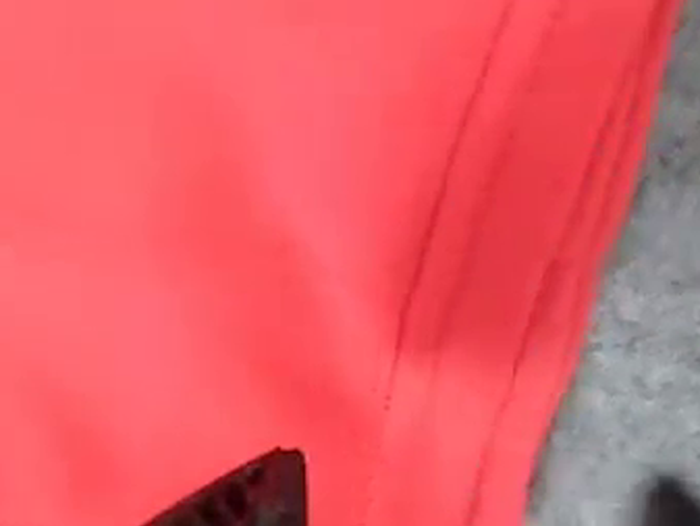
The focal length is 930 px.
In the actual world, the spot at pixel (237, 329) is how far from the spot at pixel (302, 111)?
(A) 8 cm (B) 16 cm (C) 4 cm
C
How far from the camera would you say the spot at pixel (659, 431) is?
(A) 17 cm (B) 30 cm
A
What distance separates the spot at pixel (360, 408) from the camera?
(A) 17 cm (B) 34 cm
A
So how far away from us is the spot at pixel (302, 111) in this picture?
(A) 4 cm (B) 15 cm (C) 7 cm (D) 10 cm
B
